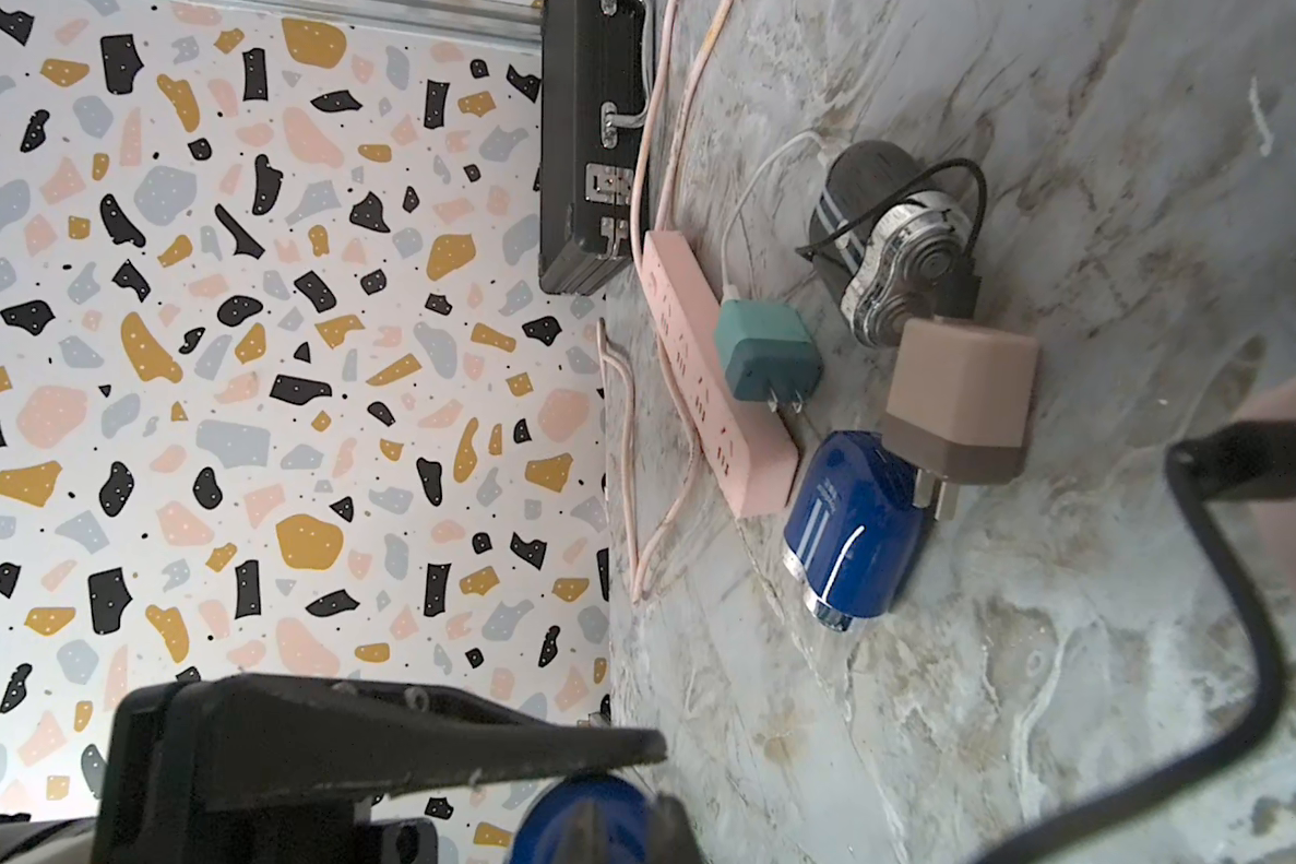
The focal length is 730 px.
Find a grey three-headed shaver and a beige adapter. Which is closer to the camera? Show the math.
Grey three-headed shaver: pixel (890, 246), depth: about 25.1 cm
Beige adapter: pixel (964, 405), depth: about 22.4 cm
Compare the depths: 22.4 < 25.1
Answer: beige adapter
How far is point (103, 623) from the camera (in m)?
0.713
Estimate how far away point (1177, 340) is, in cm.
18.6
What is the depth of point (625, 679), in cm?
68.1
